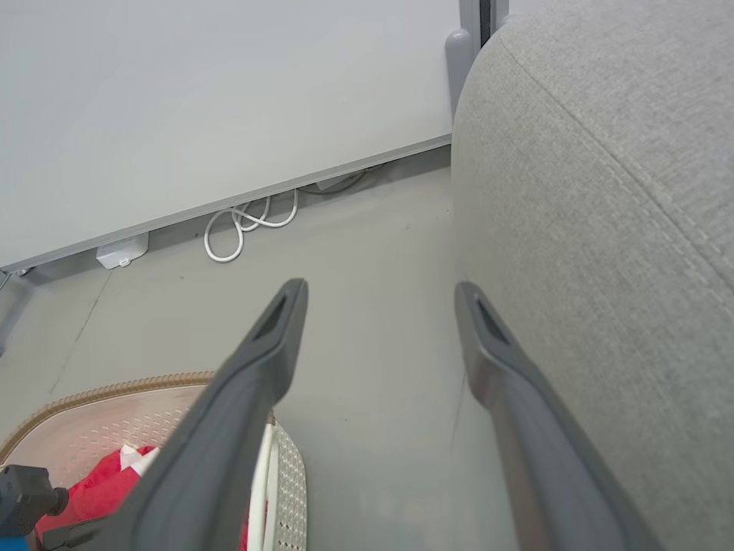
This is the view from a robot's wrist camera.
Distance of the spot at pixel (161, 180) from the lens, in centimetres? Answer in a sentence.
The spot at pixel (161, 180) is at a depth of 65 centimetres.
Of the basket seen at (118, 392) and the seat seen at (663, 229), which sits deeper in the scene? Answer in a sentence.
Looking at the basket seen at (118, 392) and the seat seen at (663, 229), the one further back is the basket.
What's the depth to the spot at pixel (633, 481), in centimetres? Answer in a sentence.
In camera coordinates, the spot at pixel (633, 481) has a depth of 13 centimetres.
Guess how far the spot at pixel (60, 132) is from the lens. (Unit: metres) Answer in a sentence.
The camera sees the spot at pixel (60, 132) at a depth of 0.56 metres.
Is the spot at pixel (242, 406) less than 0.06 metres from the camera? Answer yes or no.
no
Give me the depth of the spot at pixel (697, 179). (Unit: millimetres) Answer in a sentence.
Relative to the camera, the spot at pixel (697, 179) sits at a depth of 123 millimetres.
